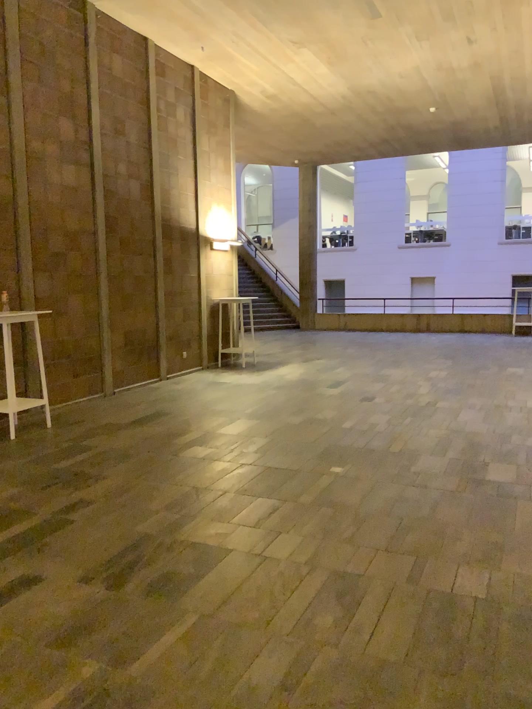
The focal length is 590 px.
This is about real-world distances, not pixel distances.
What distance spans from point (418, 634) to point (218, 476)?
218cm

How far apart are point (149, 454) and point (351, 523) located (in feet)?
6.67

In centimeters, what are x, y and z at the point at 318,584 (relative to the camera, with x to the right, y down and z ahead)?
(26, 113, 281)

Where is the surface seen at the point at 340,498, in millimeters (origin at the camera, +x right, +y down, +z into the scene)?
(497, 994, 3857)

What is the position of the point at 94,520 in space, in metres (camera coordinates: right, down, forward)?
(-1.03, 1.06, 3.57)

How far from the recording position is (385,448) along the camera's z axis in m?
4.85

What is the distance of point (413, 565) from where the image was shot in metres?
2.97

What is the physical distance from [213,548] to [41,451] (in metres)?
2.36

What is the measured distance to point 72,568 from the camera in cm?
300

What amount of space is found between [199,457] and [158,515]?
1.17 m

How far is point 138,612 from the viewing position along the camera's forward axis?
8.47 feet

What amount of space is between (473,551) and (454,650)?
91cm

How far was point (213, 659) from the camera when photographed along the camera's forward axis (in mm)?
2248

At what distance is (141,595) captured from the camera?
8.92 ft

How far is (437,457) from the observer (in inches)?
181

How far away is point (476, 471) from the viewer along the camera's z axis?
14.0ft

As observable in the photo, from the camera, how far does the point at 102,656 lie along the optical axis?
2273 mm

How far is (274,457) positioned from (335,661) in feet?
8.39
